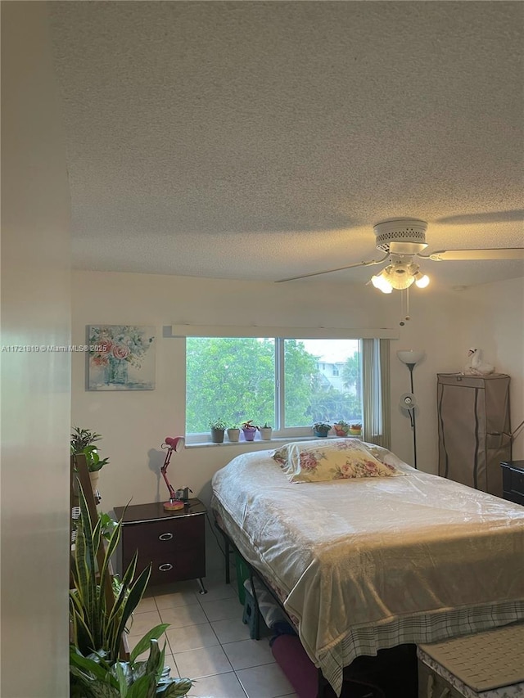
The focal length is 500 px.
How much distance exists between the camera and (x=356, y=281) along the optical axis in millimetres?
4199

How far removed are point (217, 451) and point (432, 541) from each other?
6.48 feet

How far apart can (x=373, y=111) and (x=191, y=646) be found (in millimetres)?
2918

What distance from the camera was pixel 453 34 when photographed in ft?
3.16

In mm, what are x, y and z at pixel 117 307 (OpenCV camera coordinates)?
(-1058, -306, 3668)

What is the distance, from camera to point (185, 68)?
1.06m

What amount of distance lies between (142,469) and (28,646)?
129 inches

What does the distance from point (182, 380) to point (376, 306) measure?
1.83 metres

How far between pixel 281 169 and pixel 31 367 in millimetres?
1296

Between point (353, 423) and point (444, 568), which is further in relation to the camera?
point (353, 423)

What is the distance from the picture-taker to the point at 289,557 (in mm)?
2346

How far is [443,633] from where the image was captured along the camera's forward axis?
7.22ft

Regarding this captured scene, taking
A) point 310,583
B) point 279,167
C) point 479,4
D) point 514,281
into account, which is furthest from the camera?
point 514,281

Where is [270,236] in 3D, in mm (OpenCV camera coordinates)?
(44, -573, 2541)

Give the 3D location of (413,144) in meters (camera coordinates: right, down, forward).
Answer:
(0.45, -0.60, 1.47)

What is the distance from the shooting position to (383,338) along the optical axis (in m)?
4.37

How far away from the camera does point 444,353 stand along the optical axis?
4.60 meters

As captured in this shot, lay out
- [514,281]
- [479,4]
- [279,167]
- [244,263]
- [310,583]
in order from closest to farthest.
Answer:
1. [479,4]
2. [279,167]
3. [310,583]
4. [244,263]
5. [514,281]

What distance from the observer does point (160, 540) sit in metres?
3.41

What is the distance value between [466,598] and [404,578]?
1.06ft

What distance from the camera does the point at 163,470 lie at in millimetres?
3662

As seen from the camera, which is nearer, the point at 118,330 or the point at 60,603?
the point at 60,603

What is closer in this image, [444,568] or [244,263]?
[444,568]
